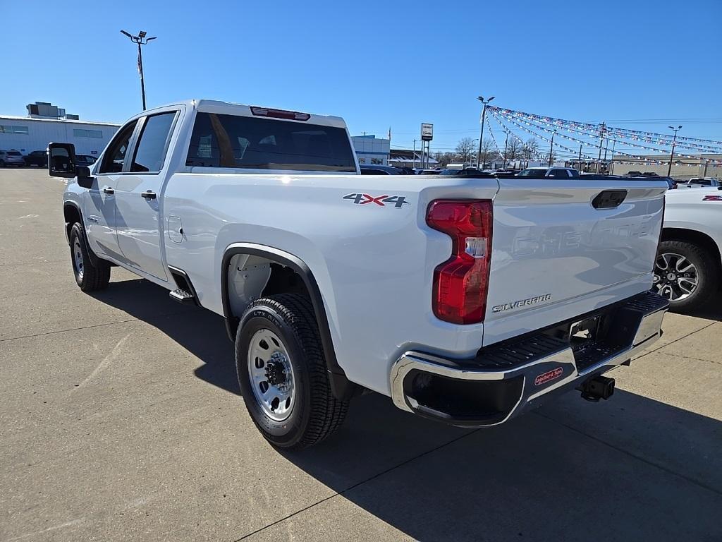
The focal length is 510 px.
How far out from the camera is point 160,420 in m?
3.26

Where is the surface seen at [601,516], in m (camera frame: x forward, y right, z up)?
(2.48, 1.17, -1.19)

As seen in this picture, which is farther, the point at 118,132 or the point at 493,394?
the point at 118,132

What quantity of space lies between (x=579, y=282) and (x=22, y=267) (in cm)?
780

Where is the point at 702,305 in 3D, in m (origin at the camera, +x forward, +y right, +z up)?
(5.65, 3.78, -0.39)

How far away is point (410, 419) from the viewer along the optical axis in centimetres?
340

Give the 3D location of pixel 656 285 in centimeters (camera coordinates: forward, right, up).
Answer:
(590, 342, -17)

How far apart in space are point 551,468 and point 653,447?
76cm

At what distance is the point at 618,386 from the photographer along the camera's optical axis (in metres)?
3.93

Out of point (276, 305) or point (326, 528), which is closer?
point (326, 528)

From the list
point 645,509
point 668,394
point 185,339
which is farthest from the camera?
point 185,339

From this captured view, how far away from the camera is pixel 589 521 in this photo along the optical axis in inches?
96.2

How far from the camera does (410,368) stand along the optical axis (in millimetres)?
2104

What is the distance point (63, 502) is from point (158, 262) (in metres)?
2.07

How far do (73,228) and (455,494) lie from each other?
5.51m

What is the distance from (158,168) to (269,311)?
2104mm

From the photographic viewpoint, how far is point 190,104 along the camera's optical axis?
411cm

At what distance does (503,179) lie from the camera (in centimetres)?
206

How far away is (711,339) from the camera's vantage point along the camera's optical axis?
5008 mm

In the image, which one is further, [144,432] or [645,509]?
[144,432]

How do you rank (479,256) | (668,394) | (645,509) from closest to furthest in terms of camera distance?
1. (479,256)
2. (645,509)
3. (668,394)

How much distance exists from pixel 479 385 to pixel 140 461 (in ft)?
6.39

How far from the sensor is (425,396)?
2.19 m
